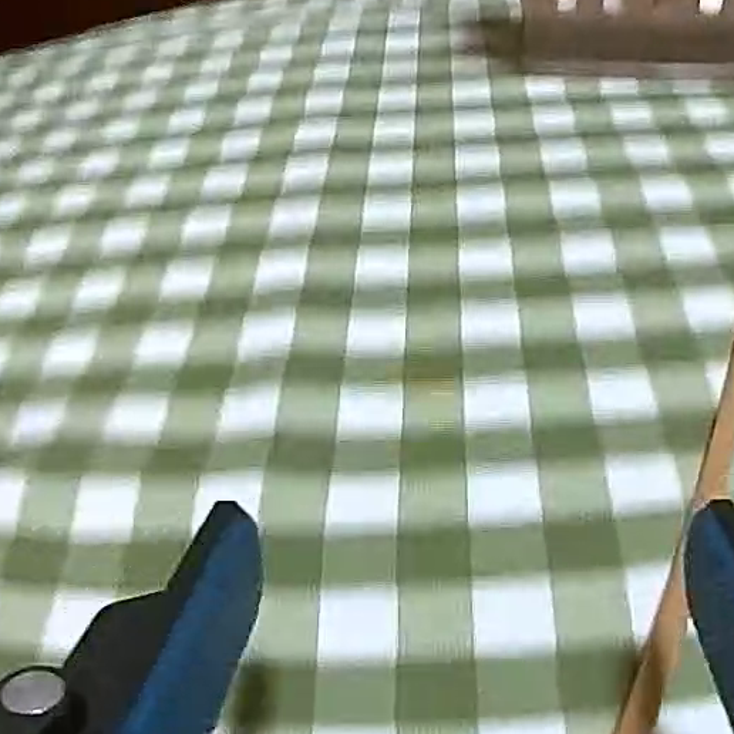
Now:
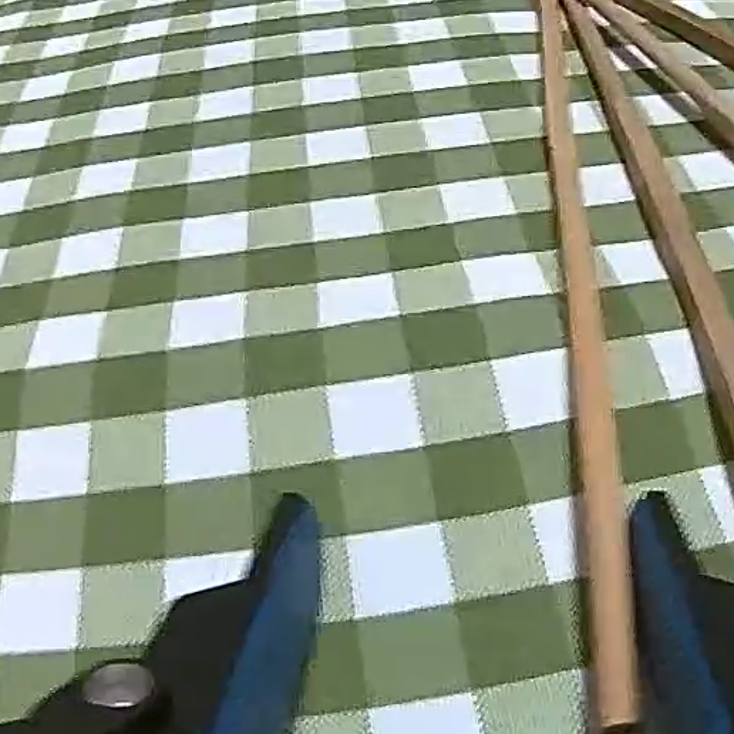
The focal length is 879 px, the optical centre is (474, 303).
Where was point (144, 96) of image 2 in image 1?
[499, 230]
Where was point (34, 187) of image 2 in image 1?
[409, 324]
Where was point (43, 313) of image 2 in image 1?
[463, 463]
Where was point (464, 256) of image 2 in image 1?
out of view
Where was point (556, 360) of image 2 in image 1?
out of view
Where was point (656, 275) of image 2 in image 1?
out of view
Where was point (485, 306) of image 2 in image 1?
out of view
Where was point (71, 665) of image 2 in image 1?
out of view
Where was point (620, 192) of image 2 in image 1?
out of view
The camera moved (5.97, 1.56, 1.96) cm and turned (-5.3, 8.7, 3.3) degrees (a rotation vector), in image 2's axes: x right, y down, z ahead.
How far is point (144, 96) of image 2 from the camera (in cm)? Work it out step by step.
Same point in image 1: (499, 230)
Lens distortion: too large to triangulate
Depth ≈ 22.9 cm
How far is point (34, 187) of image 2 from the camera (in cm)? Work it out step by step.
Same point in image 1: (409, 324)
Lens distortion: too large to triangulate
Depth ≈ 19.9 cm
